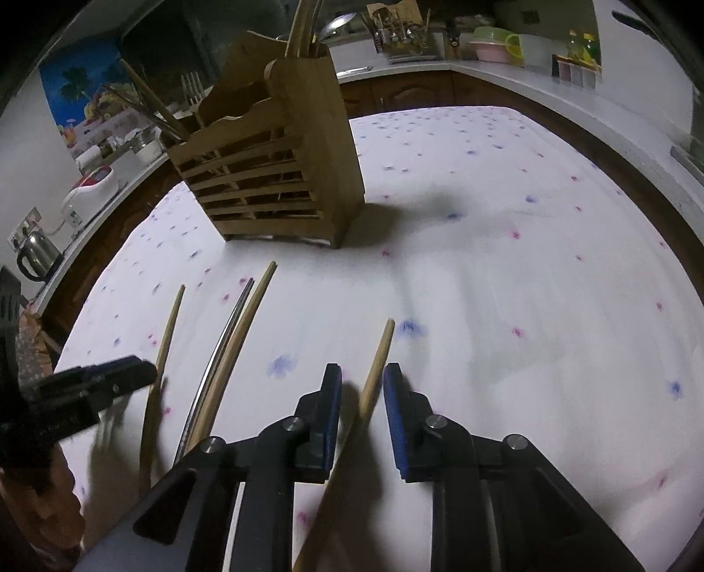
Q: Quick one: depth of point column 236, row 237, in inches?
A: ~9.6 inches.
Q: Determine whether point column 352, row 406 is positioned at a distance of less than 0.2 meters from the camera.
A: Yes.
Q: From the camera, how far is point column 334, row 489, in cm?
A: ~9.8 centimeters.
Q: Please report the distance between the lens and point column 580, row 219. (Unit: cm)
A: ~15.0 centimeters.
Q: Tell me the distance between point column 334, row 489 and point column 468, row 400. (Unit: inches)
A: ~2.8 inches.
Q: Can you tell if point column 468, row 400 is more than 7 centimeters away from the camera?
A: Yes.
